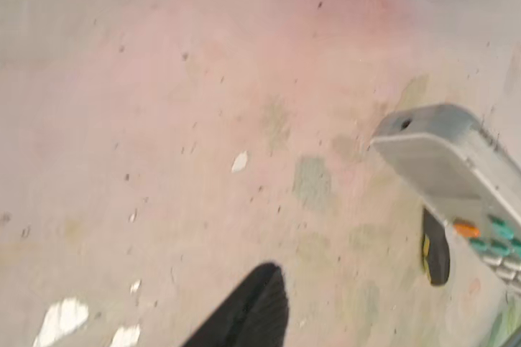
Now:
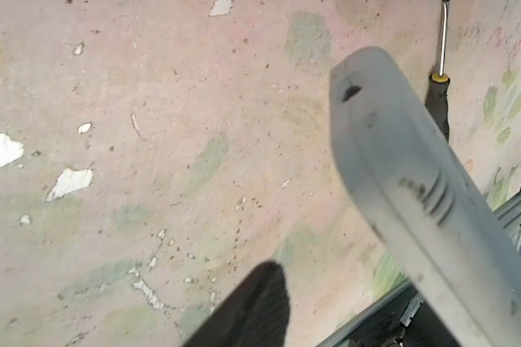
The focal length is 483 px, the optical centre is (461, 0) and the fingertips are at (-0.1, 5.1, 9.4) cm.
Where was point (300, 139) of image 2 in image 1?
[312, 276]
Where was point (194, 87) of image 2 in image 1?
[220, 237]
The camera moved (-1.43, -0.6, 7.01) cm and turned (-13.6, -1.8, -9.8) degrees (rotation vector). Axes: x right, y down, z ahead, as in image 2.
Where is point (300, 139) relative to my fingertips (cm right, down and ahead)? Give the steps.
Match in image 1: (312, 276)
Lens distortion: small, but non-square pixels can throw off triangulation
Depth ≈ 32.3 cm
Right of the camera ≈ -10.7 cm
Down from the camera ≈ 8.6 cm
Offset = (right, down, depth) - fingertips = (-10.7, 8.6, 32.3) - (-0.1, 5.1, 9.4) = (-10.6, 3.5, 22.9) cm
Would the fingertips close on that exact spot? no
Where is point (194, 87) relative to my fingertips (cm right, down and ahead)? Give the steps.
Match in image 1: (220, 237)
Lens distortion: small
With the camera's turn undone = (220, 237) rotated by (13.6, 1.8, 9.8) degrees = (231, 67)
Shift in x = 231 - 194 = 37 px
Pixels from centre = 231 - 461 = -230 px
Depth = (focal length × move right - pixels from centre × move ahead) / shift = (483 × (-1.43) - (-230) × 7.01) / 37 = (-690.69 - (-1612.3)) / 37 = 921.61 / 37 = 24.9 cm
Right of the camera ≈ -13.7 cm
Down from the camera ≈ 4.1 cm
Offset = (right, down, depth) - fingertips = (-13.7, 4.1, 24.9) - (-0.1, 5.1, 9.4) = (-13.6, -1.0, 15.5) cm
Would the fingertips close on that exact spot? no
